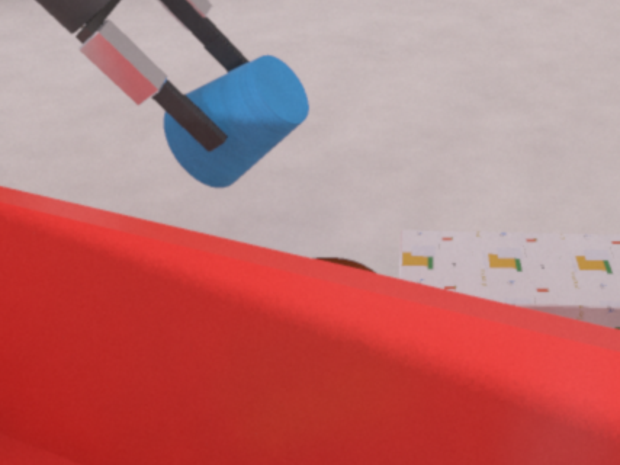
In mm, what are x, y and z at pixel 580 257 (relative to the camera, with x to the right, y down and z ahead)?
(162, 15, 469)

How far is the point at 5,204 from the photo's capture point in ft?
1.16

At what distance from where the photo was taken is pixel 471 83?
0.90 m

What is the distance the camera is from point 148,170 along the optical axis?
2.453ft

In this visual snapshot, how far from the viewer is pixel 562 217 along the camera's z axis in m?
0.64

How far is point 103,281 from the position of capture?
0.35 metres

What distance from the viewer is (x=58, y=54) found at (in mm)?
1038

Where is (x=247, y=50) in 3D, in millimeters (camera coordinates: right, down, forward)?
(-80, -234, 1023)

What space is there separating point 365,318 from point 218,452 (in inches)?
5.08

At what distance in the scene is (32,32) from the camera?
112.0cm

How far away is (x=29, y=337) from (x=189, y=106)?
174 mm

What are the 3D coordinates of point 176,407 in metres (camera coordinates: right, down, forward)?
(-0.063, 0.082, 0.375)

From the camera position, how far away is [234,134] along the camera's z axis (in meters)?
0.52

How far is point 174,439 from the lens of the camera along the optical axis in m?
0.39
